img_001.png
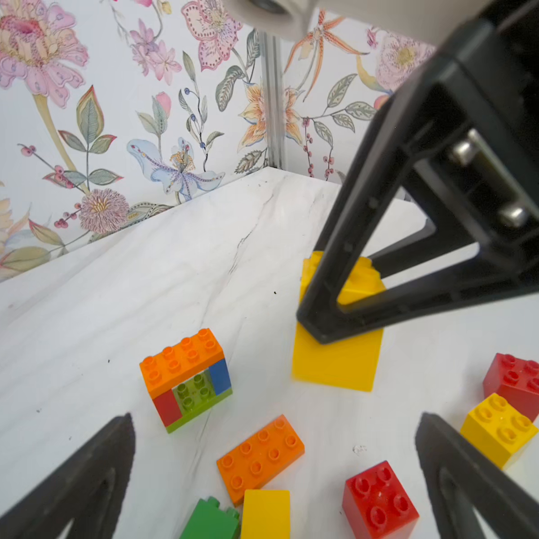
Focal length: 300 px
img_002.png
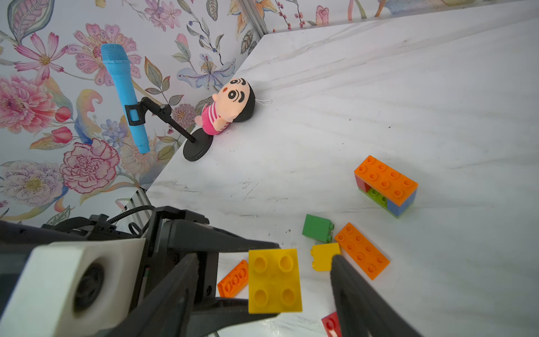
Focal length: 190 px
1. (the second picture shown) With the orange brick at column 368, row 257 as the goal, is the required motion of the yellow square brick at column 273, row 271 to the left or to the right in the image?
right
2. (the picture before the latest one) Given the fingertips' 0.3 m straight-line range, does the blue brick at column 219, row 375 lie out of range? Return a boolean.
false
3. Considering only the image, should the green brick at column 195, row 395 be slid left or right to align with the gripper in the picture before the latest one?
right
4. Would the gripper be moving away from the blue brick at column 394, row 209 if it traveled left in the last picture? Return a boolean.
true
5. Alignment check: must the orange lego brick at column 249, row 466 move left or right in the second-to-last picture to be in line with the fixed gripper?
right
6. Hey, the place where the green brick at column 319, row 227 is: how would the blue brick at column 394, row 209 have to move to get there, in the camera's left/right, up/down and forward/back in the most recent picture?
left: 0.080 m, down: 0.039 m and forward: 0.051 m
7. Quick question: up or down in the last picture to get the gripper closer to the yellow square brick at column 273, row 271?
down
